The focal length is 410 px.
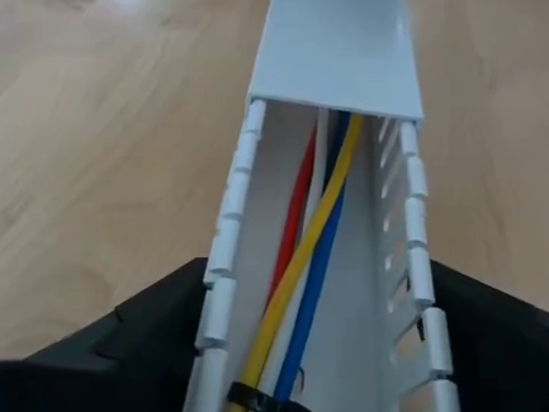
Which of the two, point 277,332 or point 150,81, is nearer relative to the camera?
point 277,332

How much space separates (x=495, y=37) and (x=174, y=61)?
19.4 cm

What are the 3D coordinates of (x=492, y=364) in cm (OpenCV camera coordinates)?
(4.0, 2.9, 7.4)

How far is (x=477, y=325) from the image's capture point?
0.254ft

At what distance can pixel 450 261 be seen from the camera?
0.15 metres

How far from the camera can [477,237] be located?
15.8cm

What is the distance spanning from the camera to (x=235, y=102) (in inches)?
7.53

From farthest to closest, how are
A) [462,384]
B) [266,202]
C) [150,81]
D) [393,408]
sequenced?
[150,81] → [266,202] → [393,408] → [462,384]

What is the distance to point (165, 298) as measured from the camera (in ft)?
0.26

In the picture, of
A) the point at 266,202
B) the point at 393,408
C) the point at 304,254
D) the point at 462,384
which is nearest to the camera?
the point at 462,384

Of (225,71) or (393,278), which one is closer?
(393,278)

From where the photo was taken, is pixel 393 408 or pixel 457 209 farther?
pixel 457 209

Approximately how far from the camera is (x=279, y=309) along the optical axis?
4.60 inches

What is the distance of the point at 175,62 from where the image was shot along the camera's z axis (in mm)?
205

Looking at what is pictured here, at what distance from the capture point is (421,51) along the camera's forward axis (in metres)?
0.23

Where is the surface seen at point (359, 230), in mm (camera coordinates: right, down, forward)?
(30, 8, 144)

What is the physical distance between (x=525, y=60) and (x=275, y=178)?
18.4 centimetres

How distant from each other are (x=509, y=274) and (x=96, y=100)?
18.4 cm

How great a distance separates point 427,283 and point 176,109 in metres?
0.14

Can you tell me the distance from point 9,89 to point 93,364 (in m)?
0.17

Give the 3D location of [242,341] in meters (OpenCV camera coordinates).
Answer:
(-0.009, 0.039, 0.118)

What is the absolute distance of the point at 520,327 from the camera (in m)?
0.07

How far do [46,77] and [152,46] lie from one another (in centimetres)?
5.3
